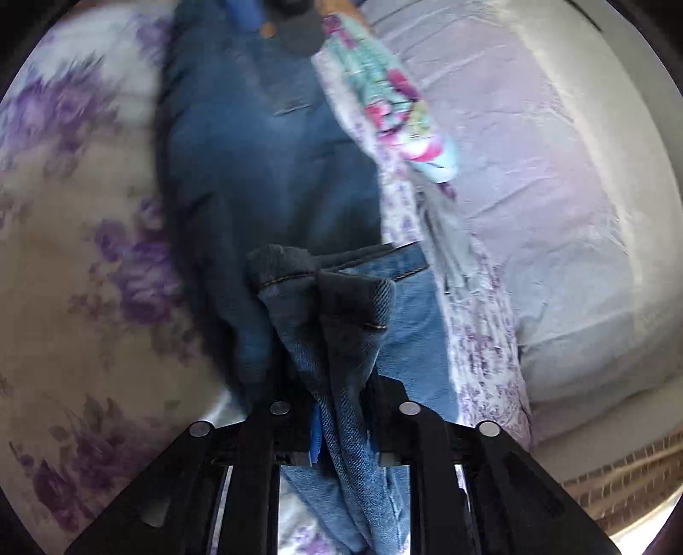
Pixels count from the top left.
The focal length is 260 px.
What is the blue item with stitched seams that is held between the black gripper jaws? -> A pair of jeans.
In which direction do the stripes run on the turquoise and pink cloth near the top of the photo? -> It has a floral print, not stripes.
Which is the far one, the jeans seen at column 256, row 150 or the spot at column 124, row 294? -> The jeans seen at column 256, row 150
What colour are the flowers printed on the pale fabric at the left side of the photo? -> The flowers are purple.
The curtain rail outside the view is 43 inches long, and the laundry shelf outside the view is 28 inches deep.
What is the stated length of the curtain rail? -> The curtain rail is stated to be 43 inches long.
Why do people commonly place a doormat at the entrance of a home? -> A doormat allows people to wipe dirt and moisture from their shoes before entering.
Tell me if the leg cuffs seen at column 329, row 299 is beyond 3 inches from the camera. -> Yes
